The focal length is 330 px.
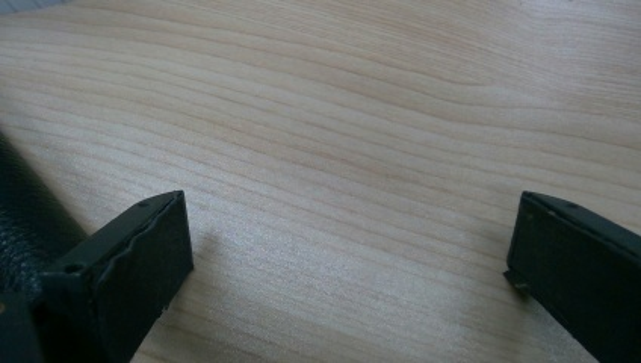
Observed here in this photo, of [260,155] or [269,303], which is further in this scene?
[260,155]

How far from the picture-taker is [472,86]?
125mm

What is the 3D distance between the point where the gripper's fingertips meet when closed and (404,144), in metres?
0.028

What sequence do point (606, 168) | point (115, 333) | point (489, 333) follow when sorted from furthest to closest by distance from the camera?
point (606, 168) → point (489, 333) → point (115, 333)

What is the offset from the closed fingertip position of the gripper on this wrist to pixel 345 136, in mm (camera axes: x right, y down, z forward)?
(0, -22, 2)

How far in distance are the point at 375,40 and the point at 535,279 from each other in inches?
4.13

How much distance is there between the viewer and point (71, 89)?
0.125 meters

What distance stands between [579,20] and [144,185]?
187mm

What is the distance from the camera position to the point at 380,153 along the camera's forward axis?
111 mm

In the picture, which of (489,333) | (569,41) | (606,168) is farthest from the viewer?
(569,41)

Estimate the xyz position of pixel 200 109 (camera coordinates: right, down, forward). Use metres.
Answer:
(-0.044, -0.026, 0.120)

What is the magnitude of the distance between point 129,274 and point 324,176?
6.3cm

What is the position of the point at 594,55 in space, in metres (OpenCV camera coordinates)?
(0.111, -0.051, 0.132)

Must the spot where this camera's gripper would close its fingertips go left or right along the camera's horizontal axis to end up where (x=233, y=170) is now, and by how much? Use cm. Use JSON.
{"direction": "left", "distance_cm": 3.7}

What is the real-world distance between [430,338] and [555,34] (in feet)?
0.445

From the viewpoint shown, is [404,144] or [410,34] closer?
[404,144]

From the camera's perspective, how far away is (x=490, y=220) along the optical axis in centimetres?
10.1

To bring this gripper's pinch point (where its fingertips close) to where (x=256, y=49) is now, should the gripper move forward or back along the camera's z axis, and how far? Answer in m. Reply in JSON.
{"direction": "forward", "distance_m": 0.022}

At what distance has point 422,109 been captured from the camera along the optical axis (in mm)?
120

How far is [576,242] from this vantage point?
6.5 cm

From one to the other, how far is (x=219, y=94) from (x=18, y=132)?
0.234 feet

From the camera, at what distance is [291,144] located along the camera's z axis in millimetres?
113

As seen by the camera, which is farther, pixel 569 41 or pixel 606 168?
pixel 569 41

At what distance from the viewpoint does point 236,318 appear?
8.8 cm

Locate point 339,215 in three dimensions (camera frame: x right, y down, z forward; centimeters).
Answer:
(0.6, 1.1, 10.2)

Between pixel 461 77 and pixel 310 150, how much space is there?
0.219 ft

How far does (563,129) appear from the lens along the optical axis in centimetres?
11.6
